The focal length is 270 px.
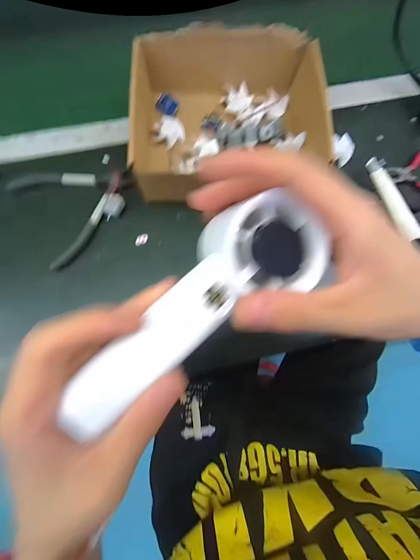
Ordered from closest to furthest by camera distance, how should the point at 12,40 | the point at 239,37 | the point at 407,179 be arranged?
the point at 239,37 → the point at 407,179 → the point at 12,40

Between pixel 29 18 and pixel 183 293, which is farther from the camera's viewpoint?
pixel 29 18

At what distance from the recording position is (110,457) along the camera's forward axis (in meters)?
0.127

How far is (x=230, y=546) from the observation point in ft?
0.764

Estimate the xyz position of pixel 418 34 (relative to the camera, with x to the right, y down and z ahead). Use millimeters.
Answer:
(497, -584, 632)

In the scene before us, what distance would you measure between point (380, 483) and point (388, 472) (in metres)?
0.015

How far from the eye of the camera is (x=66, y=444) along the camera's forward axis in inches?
4.88

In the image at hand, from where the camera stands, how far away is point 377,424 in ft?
1.353

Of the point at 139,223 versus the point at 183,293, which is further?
the point at 139,223

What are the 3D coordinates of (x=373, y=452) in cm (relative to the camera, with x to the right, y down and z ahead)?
(25.6, 27.1, 41.7)

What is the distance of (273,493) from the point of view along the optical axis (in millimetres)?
267

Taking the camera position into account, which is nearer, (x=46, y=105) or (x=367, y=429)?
(x=367, y=429)

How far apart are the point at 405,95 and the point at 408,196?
0.497 feet

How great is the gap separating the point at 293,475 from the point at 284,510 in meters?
0.137

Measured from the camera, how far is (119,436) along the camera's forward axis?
129mm

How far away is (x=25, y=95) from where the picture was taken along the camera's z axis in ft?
2.302

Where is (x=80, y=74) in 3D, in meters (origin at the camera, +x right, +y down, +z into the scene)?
(-0.374, -0.590, 0.764)

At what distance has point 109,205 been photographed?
12.50 inches

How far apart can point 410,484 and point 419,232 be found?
0.262 meters

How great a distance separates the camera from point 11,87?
67.1 cm

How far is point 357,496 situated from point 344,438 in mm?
207

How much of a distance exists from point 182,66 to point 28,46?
62.7cm

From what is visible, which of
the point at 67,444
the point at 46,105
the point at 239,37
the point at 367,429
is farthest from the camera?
the point at 46,105
